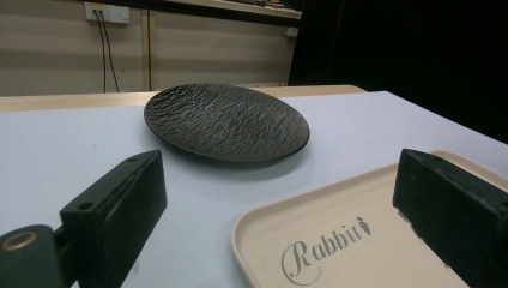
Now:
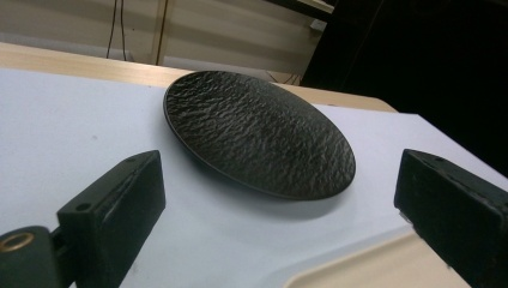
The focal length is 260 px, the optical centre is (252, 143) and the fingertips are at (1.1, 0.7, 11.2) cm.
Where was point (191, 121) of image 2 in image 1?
[168, 123]
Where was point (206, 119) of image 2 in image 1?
[181, 121]
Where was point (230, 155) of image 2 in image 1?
[201, 142]
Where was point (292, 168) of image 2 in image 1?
[255, 145]
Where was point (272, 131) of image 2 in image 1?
[239, 122]
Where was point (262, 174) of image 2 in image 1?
[228, 151]
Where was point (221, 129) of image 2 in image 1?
[194, 126]
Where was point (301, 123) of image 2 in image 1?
[265, 112]
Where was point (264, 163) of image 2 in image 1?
[230, 145]
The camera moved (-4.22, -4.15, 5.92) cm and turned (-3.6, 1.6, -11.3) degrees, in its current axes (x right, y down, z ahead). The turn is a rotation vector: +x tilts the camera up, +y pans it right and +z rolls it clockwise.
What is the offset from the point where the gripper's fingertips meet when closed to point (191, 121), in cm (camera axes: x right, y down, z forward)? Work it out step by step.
Match in image 1: (168, 123)
Lens distortion: small
Corrected for the turn = (168, 123) rotated by (3.6, -1.6, 11.3) degrees = (166, 89)
Shift in y = 89 - 121 = -32 px
Pixels from centre = 89 - 143 = -54 px
Depth = (focal length × move down - pixels from centre × move ahead) / shift = (260 × (-4.15) - (-54) × 5.92) / (-32) = (-1079 - (-319.68)) / (-32) = -759.32 / (-32) = 23.7 cm
Right of the camera = (x - centre x) × depth / focal length = (191 - 252) × 23.7 / 260 = -5.6 cm
Down from the camera = (y - centre y) × depth / focal length = (121 - 143) × 23.7 / 260 = -2.0 cm
Offset = (right, down, depth) - fingertips = (-5.6, -2.0, 23.7) - (1.1, 0.7, 11.2) = (-6.7, -2.7, 12.5) cm
Between the fingers? no
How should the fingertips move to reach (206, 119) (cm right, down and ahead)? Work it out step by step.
Match in image 1: (181, 121)
Lens distortion: small
Corrected for the turn = (181, 121) rotated by (3.6, -1.6, 11.3) degrees = (180, 90)
Shift in y = 90 - 119 = -29 px
Pixels from centre = 90 - 143 = -53 px
Depth = (focal length × move down - pixels from centre × move ahead) / shift = (260 × (-4.15) - (-53) × 5.92) / (-29) = (-1079 - (-313.76)) / (-29) = -765.24 / (-29) = 26.4 cm
Right of the camera = (x - centre x) × depth / focal length = (206 - 252) × 26.4 / 260 = -4.7 cm
Down from the camera = (y - centre y) × depth / focal length = (119 - 143) × 26.4 / 260 = -2.4 cm
Offset = (right, down, depth) - fingertips = (-4.7, -2.4, 26.4) - (1.1, 0.7, 11.2) = (-5.8, -3.1, 15.2) cm
Between the fingers? no
